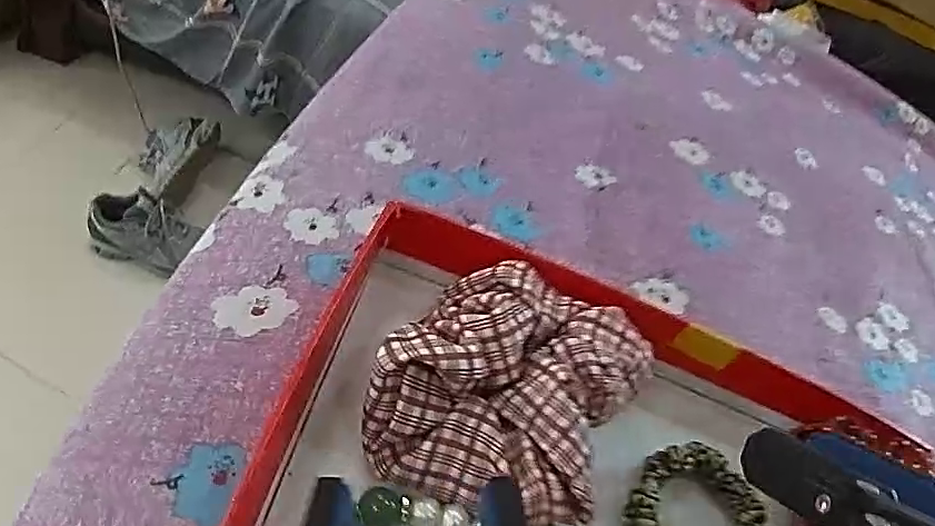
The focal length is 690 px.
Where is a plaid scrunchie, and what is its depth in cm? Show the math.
Pixel: (500, 384)
Opposite edges: (384, 342), (591, 425)
Size in the image = √((591 − 384)² + (425 − 342)²) = 223 px
Actual size ≈ 6.1 cm
Distance from the camera = focal length × actual size / size in the image = 690 × 6.1 / 223 = 18.9 cm
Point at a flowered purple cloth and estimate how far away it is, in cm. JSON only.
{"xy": [580, 102], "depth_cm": 37.0}
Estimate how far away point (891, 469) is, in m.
0.180
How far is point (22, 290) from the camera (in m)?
1.055
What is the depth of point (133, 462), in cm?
18.1
